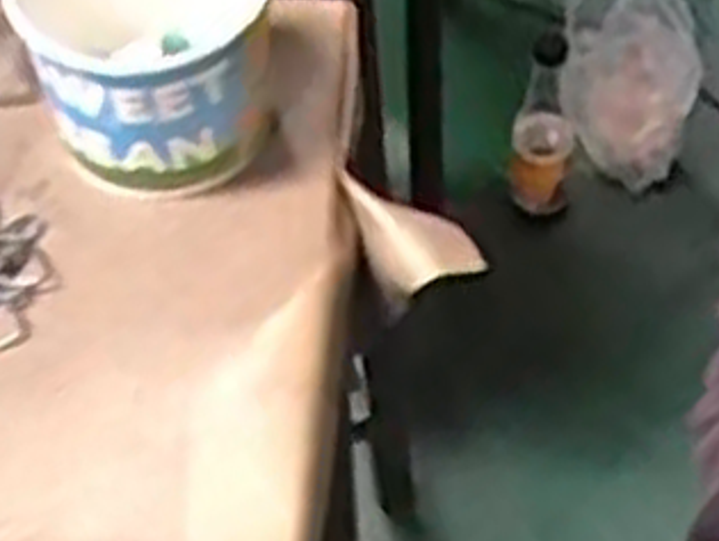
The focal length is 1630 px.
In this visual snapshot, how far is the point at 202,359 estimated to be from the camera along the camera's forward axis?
539 millimetres

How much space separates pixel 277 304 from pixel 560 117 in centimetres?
101.9

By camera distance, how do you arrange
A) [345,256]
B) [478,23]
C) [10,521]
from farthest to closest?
[478,23] > [345,256] > [10,521]

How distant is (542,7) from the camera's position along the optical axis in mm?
1943

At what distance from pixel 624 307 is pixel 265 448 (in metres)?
1.071

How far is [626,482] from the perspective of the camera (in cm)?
147.6

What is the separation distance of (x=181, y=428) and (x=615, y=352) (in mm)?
1046

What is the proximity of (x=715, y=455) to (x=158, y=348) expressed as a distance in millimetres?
209

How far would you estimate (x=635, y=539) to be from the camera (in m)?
1.457

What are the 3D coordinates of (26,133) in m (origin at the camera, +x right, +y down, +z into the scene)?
(-0.127, -0.052, 0.612)

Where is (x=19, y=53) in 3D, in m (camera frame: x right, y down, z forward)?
(-0.134, -0.086, 0.633)

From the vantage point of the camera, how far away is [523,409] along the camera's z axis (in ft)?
4.852

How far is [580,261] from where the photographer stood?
5.138 feet

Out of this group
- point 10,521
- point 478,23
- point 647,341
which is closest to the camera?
point 10,521

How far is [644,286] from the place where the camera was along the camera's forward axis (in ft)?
5.162

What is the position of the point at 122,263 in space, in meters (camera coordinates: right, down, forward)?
(-0.084, -0.002, 0.570)

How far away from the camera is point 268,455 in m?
0.518

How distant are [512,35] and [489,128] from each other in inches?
4.55

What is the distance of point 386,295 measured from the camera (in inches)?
23.66

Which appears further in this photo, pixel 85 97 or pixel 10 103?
pixel 10 103

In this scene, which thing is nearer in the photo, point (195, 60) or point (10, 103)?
point (195, 60)

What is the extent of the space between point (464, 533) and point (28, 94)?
84.0cm

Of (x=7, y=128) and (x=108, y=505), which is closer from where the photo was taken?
(x=108, y=505)
